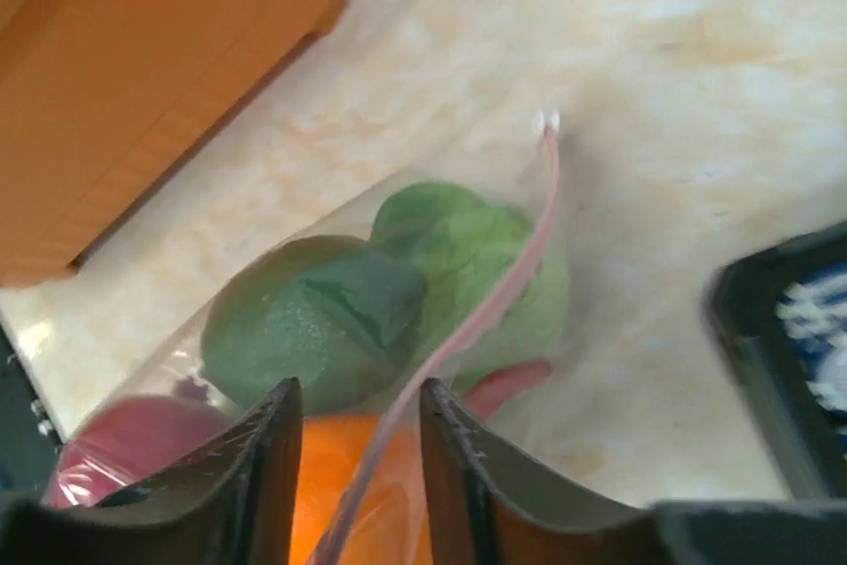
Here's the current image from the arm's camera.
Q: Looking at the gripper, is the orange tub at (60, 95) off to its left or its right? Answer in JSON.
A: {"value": "left"}
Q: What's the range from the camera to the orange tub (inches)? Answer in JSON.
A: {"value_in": 10}
